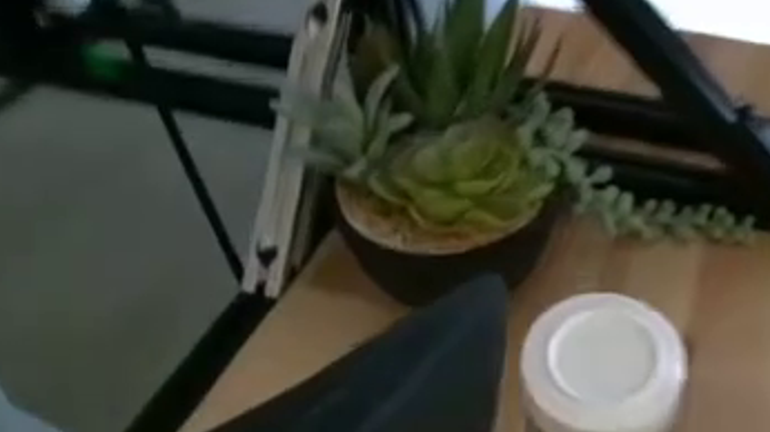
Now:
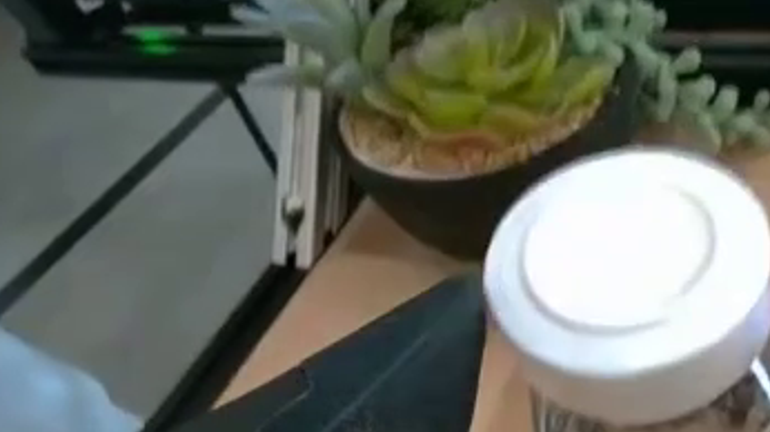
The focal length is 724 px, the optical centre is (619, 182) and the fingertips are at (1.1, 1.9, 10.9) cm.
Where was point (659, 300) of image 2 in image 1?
[623, 391]
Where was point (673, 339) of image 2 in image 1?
[619, 413]
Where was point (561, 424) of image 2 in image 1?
out of view
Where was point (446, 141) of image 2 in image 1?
[437, 231]
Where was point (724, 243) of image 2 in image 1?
[661, 362]
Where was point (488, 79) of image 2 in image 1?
[470, 187]
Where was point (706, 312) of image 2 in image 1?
[648, 402]
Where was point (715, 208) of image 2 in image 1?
[657, 338]
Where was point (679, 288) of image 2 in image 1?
[635, 386]
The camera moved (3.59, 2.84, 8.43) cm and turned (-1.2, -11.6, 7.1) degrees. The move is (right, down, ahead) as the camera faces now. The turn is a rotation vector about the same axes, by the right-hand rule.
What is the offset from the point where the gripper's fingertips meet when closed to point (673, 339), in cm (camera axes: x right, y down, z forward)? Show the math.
Match in image 1: (619, 413)
Lens distortion: small
With the camera's turn undone = (619, 413) rotated by (1.2, 11.6, -7.1) degrees = (795, 391)
Disparity in x = 795 - 673 = 122 px
Pixels from centre = 795 - 619 = 176 px
Depth = (focal length * move right - pixels from centre * move ahead) / disparity = (724 * 3.59 - 176 * 8.43) / 122 = (2599.16 - 1483.68) / 122 = 1115.48 / 122 = 9.1 cm
Right of the camera = (x - centre x) * depth / focal length = (673 - 619) * 9.1 / 724 = 0.7 cm
Down from the camera = (y - centre y) * depth / focal length = (339 - 182) * 9.1 / 724 = 2.0 cm
Offset = (right, down, depth) - fingertips = (0.7, 2.0, 9.1) - (1.1, 1.9, 10.9) = (-0.4, 0.1, -1.8) cm
Between the fingers? yes
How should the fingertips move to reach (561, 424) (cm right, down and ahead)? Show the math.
Match in image 1: out of view, so can't triangulate
Depth by eye ~ 11.1 cm
Right of the camera = (x - centre x) * depth / focal length = (561 - 619) * 11.1 / 724 = -0.9 cm
Down from the camera = (y - centre y) * depth / focal length = (424 - 182) * 11.1 / 724 = 3.7 cm
Offset = (right, down, depth) - fingertips = (-0.9, 3.7, 11.1) - (1.1, 1.9, 10.9) = (-2.0, 1.8, 0.2) cm
Between the fingers? no
